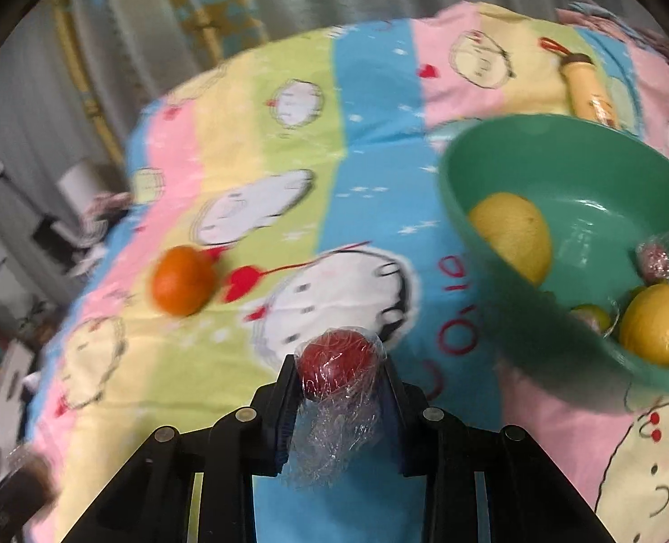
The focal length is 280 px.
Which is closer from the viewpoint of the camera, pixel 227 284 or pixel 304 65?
pixel 227 284

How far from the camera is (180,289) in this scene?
202 millimetres

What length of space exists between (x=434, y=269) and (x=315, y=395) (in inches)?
4.61

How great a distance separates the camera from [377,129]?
0.363 meters

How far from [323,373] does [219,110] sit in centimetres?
45.4

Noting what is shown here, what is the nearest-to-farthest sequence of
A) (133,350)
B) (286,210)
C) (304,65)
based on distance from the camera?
(133,350) → (286,210) → (304,65)

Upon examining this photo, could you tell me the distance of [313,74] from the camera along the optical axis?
332 mm

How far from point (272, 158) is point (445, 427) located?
1.389ft

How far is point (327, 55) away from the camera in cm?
32.0

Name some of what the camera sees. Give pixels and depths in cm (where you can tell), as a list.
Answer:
- green bowl (579,162)
- bright red wrapped fruit (337,360): 10.2 cm

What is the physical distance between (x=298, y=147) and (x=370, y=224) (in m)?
0.238

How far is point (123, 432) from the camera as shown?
146 mm

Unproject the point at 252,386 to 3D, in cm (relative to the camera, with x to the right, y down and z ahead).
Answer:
(-5.0, 6.9, 15.2)

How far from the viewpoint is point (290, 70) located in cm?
33.5

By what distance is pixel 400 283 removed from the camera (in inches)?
6.89

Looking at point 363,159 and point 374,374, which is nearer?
point 374,374

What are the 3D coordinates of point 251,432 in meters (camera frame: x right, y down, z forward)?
(-0.025, 0.047, 0.070)

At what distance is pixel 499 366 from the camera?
0.118 meters
